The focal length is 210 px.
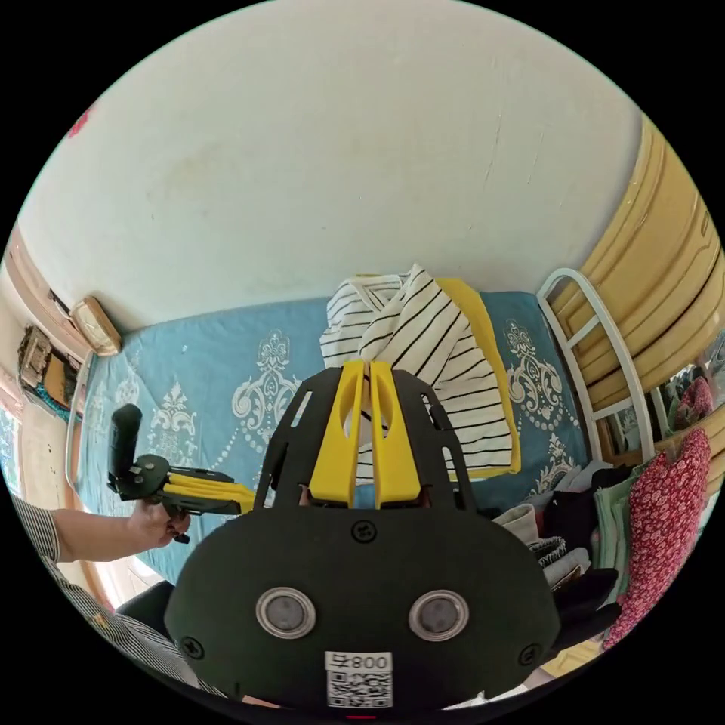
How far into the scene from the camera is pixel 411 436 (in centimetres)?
7.6

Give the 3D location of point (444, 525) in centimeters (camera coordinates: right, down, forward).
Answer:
(2.1, 4.1, 4.5)

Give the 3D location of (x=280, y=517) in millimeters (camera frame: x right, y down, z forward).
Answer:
(-23, 40, 46)

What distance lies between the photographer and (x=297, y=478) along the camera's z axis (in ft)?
0.202

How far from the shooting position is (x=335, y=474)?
0.210ft

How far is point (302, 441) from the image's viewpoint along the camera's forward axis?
0.073m

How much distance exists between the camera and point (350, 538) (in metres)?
0.043

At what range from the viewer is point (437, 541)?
0.042m

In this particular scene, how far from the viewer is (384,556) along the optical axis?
0.129 ft

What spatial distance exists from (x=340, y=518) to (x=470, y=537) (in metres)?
0.035

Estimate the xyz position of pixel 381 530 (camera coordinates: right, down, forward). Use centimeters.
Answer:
(0.4, 4.1, 4.5)

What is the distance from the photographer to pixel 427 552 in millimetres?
40

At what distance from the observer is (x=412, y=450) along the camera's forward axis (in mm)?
72
